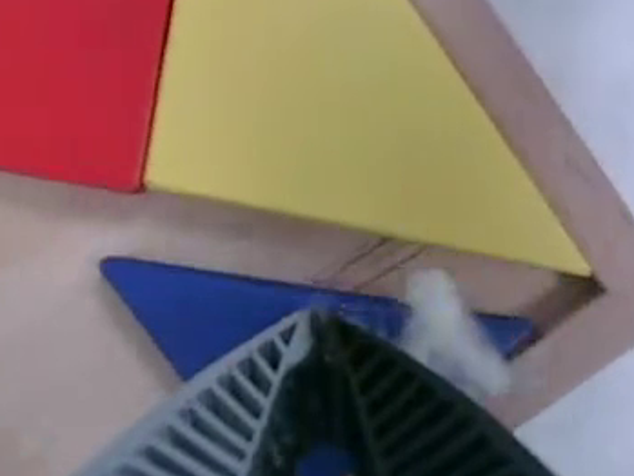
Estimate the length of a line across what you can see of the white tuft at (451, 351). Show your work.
True size ≈ 2.3 cm
Edge pixels: (405, 280), (484, 401)
Size in the image = √((484 - 405)² + (401 - 280)²) = 145 px
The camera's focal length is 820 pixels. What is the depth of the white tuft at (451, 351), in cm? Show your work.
Distance = focal length · true size / size in the image = 820 · 2.3 / 145 = 13.0 cm
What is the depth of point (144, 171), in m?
0.126
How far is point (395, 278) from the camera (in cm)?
13.3
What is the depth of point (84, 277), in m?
0.132
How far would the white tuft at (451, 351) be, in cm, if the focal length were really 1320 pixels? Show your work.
Distance = focal length · true size / size in the image = 1320 · 2.3 / 145 = 20.9 cm
